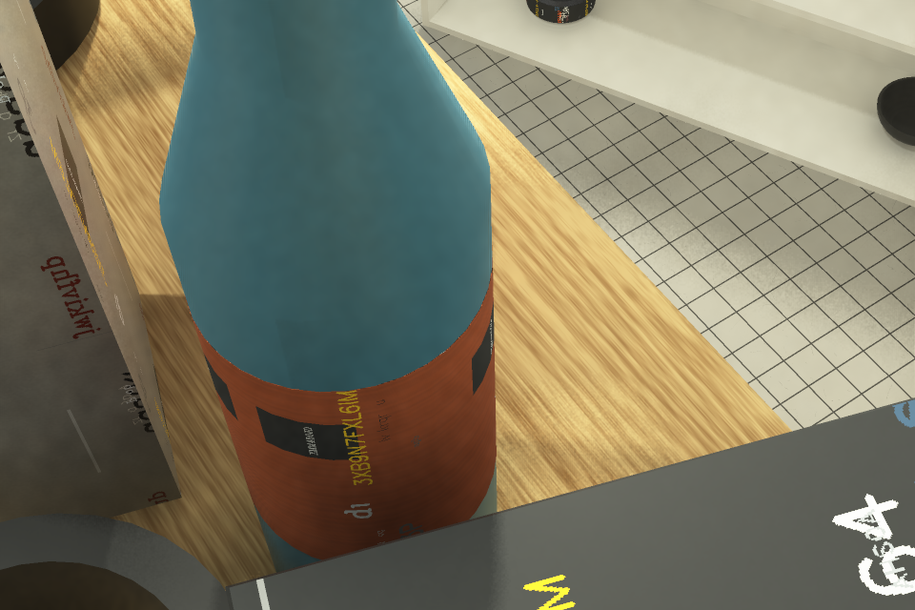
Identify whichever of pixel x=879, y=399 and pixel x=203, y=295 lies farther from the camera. I think pixel x=879, y=399.
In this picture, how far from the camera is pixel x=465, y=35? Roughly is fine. I'd estimate 1.69 metres.
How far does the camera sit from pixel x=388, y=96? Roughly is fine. Depth: 0.22 metres.
